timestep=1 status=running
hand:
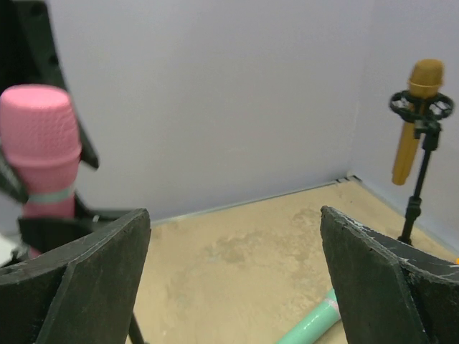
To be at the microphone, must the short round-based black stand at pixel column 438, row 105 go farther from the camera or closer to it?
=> Closer
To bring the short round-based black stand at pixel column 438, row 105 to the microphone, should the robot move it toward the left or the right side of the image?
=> Left
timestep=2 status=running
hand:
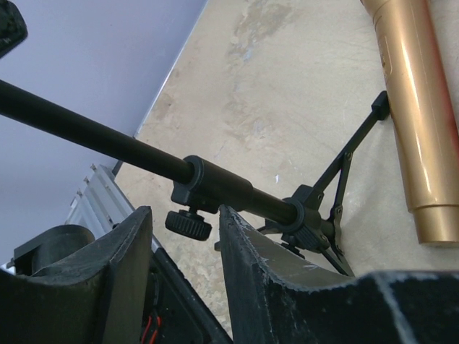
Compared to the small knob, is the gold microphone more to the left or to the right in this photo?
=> Right
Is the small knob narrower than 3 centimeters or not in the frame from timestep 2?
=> Yes
